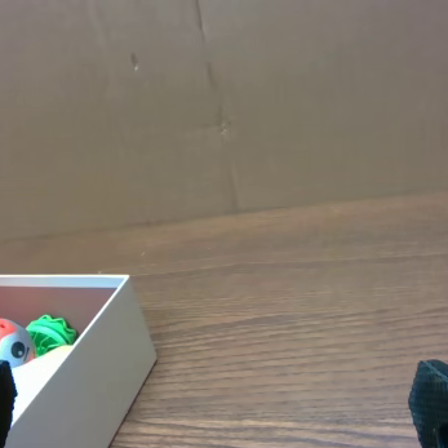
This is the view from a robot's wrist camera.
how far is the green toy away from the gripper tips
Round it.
31 cm.
